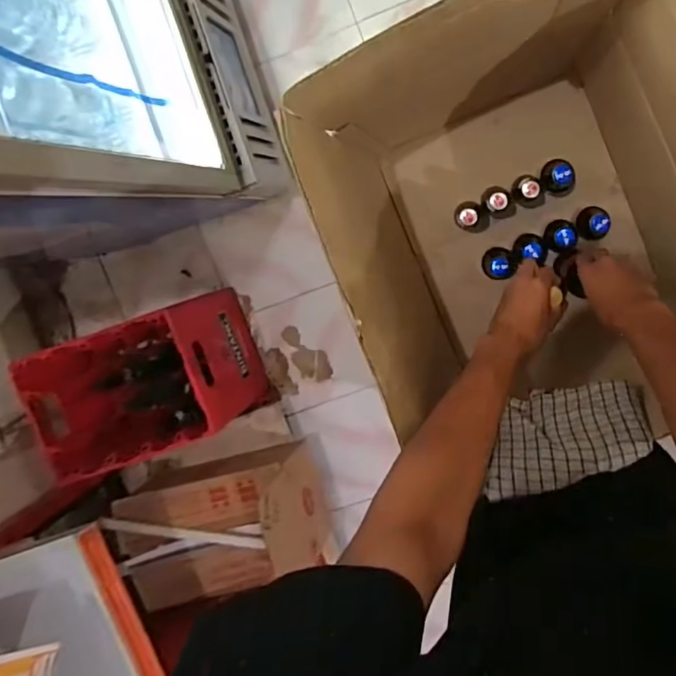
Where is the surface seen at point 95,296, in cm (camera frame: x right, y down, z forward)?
(-67.7, -14.6, 171.7)

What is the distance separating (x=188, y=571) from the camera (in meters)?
1.407

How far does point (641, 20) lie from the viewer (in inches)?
17.38

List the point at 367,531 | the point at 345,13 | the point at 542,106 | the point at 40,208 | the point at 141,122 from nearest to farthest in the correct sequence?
the point at 367,531 → the point at 542,106 → the point at 141,122 → the point at 345,13 → the point at 40,208

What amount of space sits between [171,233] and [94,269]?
35.0cm

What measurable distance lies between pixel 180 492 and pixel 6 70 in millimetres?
913

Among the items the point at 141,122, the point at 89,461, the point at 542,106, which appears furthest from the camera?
the point at 89,461

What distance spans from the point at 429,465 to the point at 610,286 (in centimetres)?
29.8

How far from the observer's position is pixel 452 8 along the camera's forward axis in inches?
16.84

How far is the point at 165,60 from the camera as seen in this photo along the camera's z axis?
1030 millimetres

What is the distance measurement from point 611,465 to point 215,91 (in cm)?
100.9

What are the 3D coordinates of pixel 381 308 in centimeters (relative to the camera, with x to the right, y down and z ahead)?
(5.1, -3.6, 56.4)

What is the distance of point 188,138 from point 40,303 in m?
0.815

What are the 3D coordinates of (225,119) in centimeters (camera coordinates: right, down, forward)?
(-22.1, -45.8, 109.8)

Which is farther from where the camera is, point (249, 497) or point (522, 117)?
point (249, 497)

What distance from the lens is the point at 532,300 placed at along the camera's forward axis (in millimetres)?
582

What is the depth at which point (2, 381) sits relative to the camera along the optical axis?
4.607 ft

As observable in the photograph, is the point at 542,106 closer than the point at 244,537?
Yes

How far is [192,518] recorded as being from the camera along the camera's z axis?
1.349 metres

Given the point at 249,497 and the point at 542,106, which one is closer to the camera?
the point at 542,106

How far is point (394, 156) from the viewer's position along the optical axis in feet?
2.822

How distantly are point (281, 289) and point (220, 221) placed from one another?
0.232 meters

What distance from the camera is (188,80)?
1041 mm
